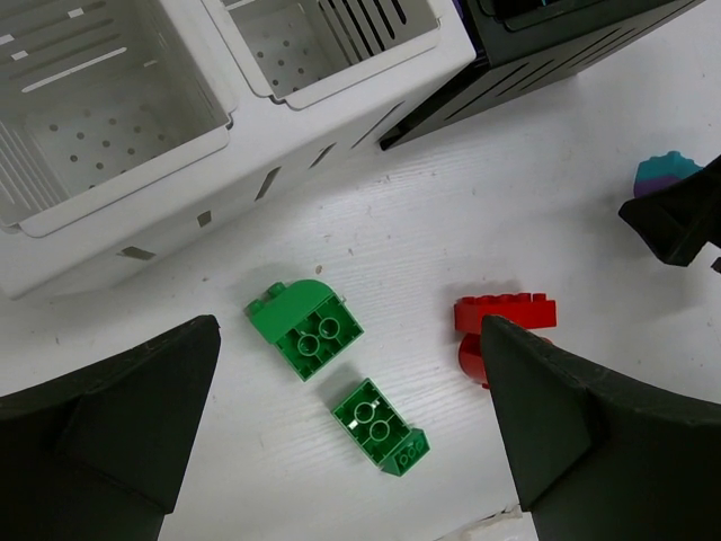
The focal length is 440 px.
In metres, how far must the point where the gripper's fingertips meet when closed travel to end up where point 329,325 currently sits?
0.127

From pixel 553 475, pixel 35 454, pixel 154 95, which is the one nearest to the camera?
pixel 35 454

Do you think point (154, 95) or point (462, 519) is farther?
point (462, 519)

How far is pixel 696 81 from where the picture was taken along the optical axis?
396 millimetres

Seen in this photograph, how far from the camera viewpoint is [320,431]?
28.8 centimetres

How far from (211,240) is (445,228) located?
6.30 inches

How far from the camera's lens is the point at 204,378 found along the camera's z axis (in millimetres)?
139

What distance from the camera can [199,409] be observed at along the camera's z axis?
0.135m

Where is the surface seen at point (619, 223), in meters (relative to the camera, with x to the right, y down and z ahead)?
(0.214, -0.045, 0.367)

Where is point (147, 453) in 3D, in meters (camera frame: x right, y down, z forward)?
(-0.051, 0.042, 0.103)

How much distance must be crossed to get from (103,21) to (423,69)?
0.139m

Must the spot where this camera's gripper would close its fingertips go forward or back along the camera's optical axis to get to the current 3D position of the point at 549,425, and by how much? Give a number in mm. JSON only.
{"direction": "back", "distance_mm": 55}

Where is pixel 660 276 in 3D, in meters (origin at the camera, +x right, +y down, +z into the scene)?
(0.259, 0.000, 0.381)

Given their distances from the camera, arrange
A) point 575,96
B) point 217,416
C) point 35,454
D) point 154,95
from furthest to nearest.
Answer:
point 575,96 > point 217,416 > point 154,95 > point 35,454

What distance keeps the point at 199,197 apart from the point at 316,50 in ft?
0.535

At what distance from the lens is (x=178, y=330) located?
0.127 meters

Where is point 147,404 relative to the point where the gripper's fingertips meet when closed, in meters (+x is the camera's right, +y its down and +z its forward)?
(-0.045, 0.014, -0.047)

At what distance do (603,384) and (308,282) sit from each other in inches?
7.46

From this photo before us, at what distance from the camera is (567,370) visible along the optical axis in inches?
3.65

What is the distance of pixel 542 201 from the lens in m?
0.343

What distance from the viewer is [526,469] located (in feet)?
0.355

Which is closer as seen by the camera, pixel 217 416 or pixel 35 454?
pixel 35 454

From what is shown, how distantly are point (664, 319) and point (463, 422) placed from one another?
21.1 centimetres

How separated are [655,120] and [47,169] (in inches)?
17.71

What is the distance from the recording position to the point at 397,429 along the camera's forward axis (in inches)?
11.28

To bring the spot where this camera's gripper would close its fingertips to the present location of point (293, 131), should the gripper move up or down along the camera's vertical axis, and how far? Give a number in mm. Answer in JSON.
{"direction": "up", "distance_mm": 67}
